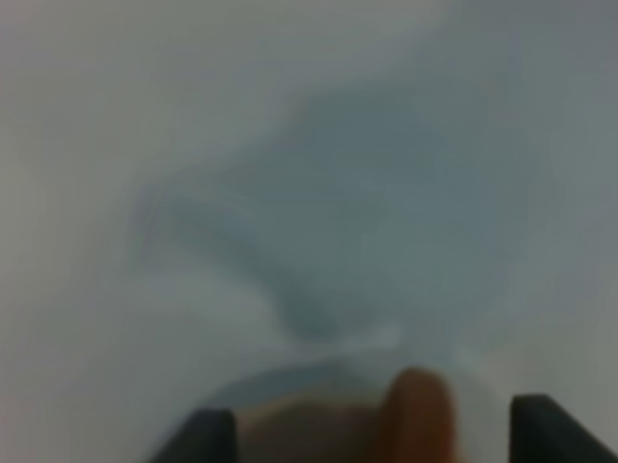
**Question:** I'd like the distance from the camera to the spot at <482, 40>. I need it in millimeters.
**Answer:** roughly 219 mm

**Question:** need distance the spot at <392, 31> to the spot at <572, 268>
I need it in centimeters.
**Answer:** roughly 8.6 cm

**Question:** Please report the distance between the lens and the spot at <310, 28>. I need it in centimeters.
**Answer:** roughly 21.6 cm

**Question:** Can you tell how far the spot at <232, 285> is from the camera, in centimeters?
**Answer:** roughly 20.6 cm

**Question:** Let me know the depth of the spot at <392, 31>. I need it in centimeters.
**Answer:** roughly 21.8 cm

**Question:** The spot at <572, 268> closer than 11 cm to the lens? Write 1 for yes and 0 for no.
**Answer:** 0

